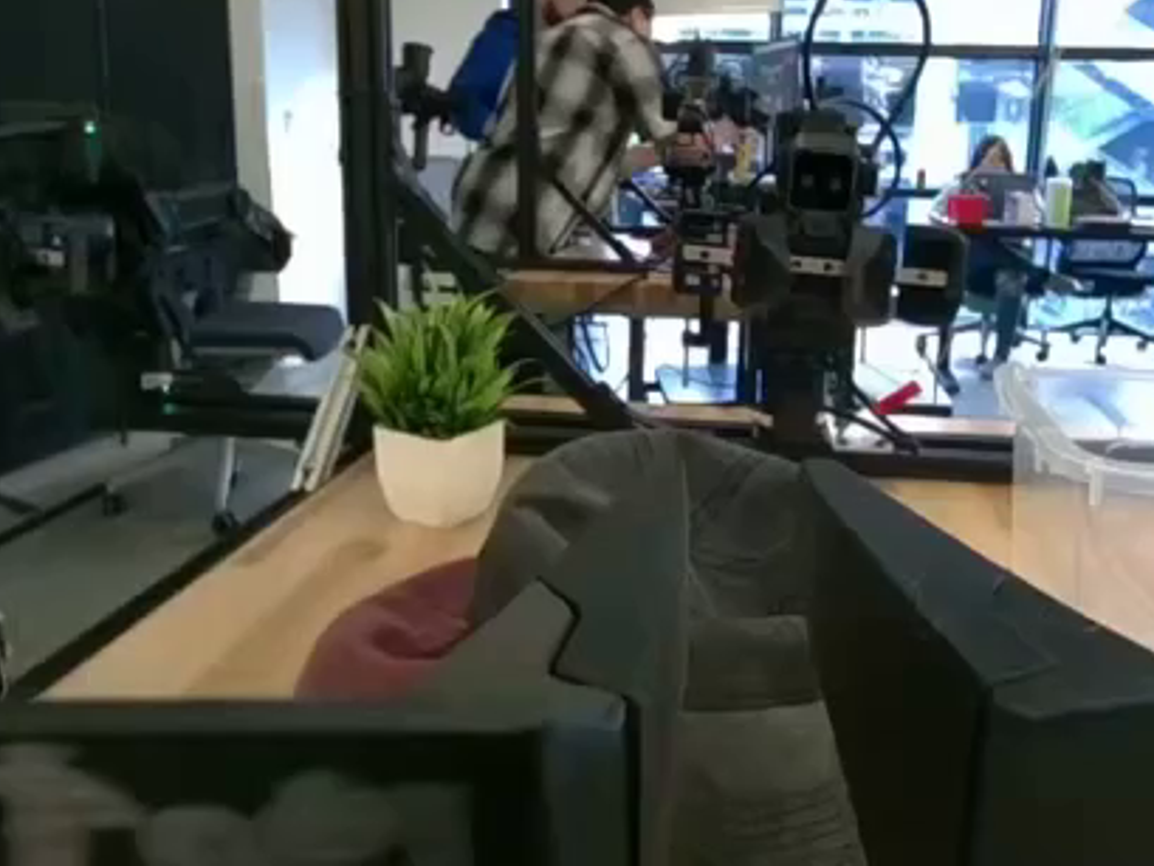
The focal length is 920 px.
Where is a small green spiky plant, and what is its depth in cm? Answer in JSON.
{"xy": [435, 382], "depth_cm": 61.7}
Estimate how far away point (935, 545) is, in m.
0.081
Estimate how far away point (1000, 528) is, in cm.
66.3
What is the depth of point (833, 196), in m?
0.612
